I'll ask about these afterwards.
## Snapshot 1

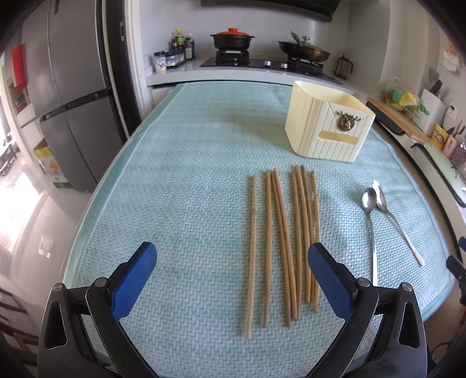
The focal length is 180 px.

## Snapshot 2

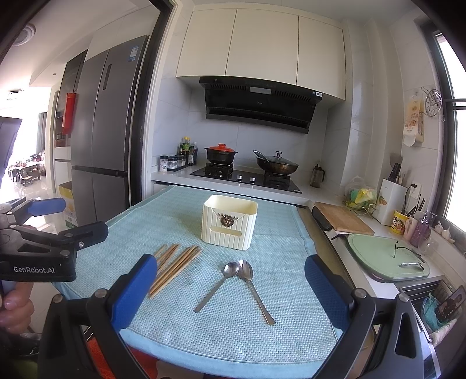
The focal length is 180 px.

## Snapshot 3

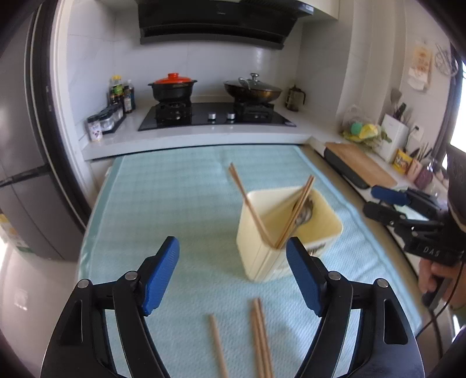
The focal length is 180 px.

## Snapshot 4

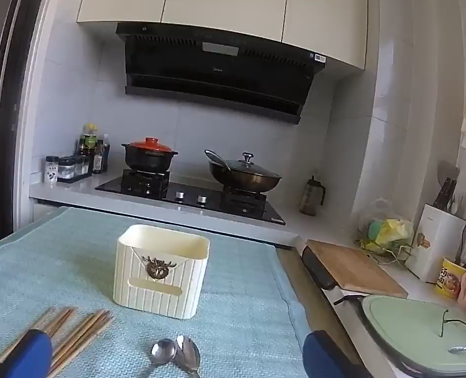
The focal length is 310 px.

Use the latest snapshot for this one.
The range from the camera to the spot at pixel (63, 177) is 111.3 cm.
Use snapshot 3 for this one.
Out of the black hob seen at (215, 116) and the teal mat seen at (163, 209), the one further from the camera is the black hob.
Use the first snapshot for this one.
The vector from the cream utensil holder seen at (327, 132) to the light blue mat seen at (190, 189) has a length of 26.3 cm.
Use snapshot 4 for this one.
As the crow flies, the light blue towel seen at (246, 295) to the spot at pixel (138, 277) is 27.2 cm.
